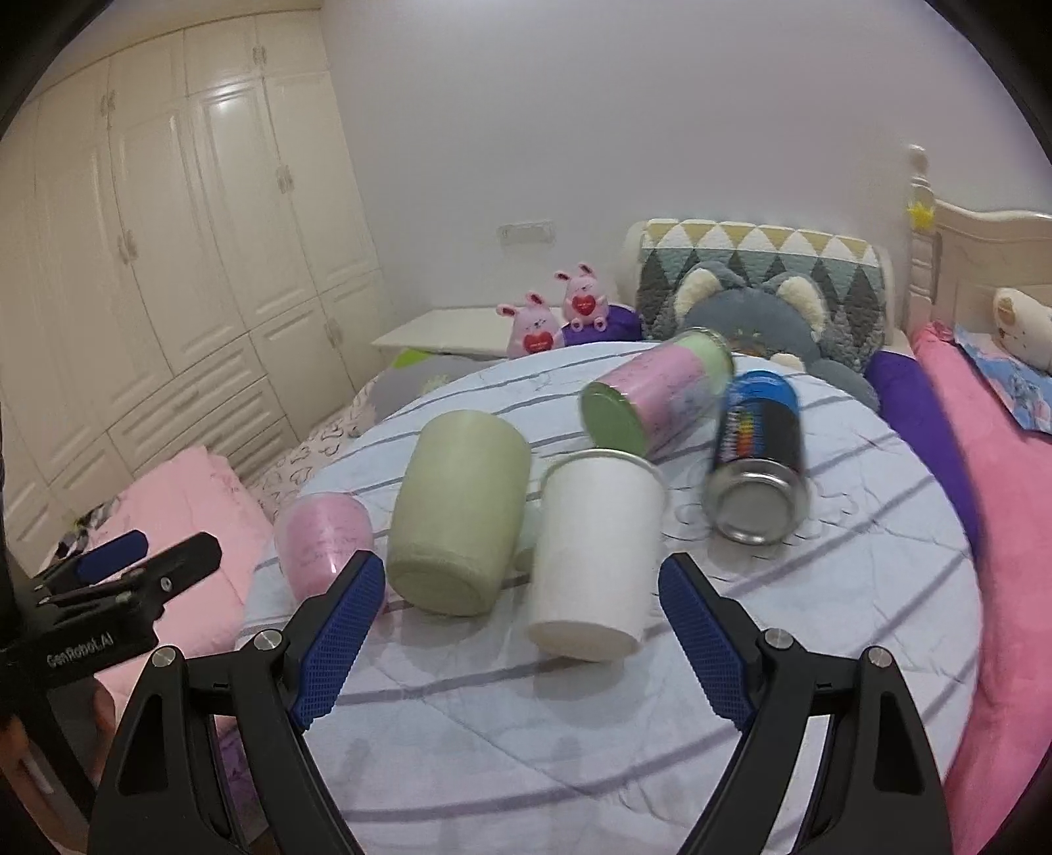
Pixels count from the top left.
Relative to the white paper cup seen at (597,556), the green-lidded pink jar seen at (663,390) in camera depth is farther.
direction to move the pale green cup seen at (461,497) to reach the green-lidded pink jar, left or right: right
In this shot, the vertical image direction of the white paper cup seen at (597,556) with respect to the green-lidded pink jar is down.
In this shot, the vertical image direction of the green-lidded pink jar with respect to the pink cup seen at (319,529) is up.
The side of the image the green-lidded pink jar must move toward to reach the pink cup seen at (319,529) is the left.
